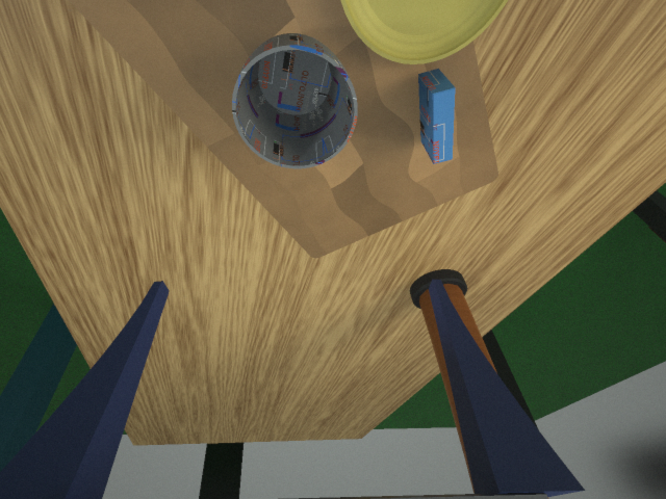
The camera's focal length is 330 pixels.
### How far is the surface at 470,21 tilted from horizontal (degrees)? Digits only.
29

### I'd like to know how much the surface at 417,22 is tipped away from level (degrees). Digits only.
0

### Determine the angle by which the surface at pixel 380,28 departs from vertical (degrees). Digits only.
66

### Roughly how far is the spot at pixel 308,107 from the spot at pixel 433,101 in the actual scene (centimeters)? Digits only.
11.1

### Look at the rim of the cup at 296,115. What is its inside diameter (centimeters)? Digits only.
8.5

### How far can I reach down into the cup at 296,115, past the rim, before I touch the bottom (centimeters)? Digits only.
6.9

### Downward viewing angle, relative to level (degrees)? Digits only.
43

